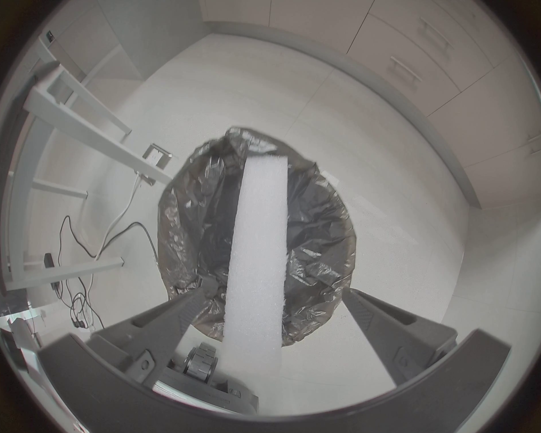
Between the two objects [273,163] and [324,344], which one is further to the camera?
[324,344]

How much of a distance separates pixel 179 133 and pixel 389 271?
870 millimetres

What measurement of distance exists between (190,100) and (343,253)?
2.192 feet

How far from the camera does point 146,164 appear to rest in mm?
241

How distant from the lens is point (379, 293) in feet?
1.340

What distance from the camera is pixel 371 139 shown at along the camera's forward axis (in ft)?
1.517

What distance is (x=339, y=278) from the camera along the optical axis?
6.38 inches

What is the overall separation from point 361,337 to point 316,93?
36.79 inches

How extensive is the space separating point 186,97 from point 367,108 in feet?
2.436

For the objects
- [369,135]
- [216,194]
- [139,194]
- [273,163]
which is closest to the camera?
[273,163]

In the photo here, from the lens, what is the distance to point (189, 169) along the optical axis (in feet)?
0.438

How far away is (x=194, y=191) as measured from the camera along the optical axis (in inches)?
5.74

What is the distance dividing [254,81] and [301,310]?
0.706 m

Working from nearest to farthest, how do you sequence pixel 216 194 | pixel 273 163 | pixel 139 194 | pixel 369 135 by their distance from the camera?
pixel 273 163 → pixel 216 194 → pixel 139 194 → pixel 369 135

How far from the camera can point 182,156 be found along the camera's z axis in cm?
40.4

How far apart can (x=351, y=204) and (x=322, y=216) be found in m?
0.313

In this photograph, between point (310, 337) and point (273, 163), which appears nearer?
point (273, 163)

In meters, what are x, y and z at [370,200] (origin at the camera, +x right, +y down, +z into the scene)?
(0.335, -0.055, 0.437)

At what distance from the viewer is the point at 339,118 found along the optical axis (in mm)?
458

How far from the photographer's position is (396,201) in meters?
0.446

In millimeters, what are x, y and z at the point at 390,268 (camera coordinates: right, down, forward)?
(424, 181, 419)

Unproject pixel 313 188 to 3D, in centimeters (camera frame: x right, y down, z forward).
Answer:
(5.1, -3.3, 16.8)

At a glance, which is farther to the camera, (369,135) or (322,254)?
(369,135)
